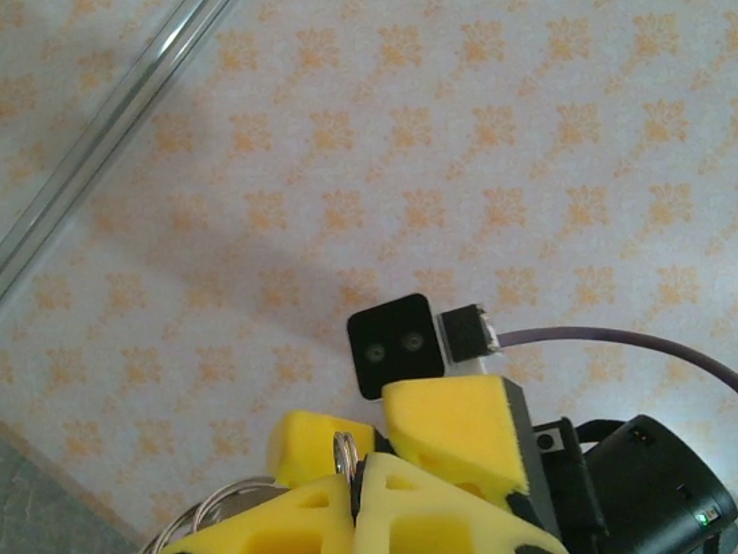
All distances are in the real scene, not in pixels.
Going straight from the spot at (194, 551) to the spot at (374, 184) covers 0.582 meters.
In camera coordinates, the spot at (374, 184) has a depth of 0.628 meters.
The real-world distance between the spot at (304, 377) and the spot at (69, 468) is approximately 0.329 meters.
Between the spot at (160, 235) and the spot at (194, 551), the lens is nearest to the spot at (194, 551).
From where the picture was taken, the spot at (135, 235) is about 0.631 meters away.
